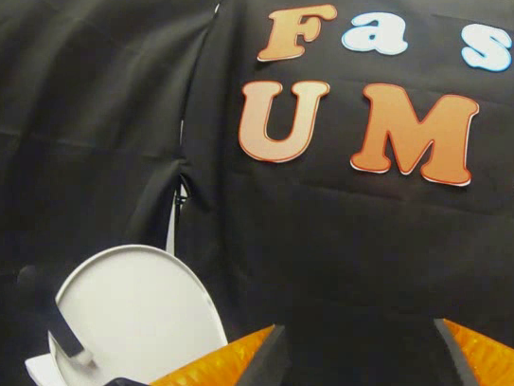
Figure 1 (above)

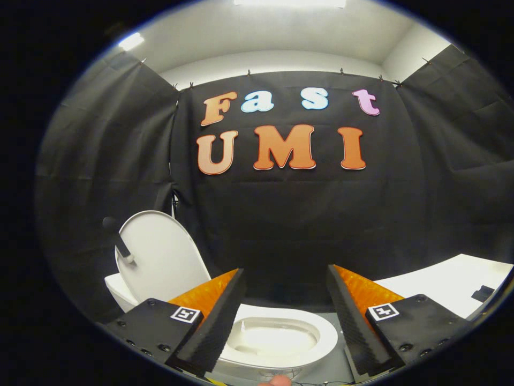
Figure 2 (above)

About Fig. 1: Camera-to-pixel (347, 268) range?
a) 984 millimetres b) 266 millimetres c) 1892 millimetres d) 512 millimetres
a
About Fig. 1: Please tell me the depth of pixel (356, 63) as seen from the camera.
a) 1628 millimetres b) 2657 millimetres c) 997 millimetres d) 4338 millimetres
c
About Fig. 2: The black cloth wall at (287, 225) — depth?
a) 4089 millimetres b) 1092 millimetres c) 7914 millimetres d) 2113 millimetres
b
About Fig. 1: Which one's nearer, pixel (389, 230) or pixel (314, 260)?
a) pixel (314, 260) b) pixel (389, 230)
b
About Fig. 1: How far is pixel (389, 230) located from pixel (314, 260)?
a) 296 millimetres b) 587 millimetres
a
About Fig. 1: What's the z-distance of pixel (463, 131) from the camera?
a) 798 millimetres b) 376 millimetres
a
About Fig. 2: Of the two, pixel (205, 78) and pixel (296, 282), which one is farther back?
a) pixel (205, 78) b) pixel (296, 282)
a
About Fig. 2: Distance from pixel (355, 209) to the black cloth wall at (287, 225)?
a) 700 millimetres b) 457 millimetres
b
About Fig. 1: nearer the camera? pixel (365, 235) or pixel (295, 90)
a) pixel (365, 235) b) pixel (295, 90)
a
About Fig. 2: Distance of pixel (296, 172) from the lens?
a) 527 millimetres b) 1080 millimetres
b
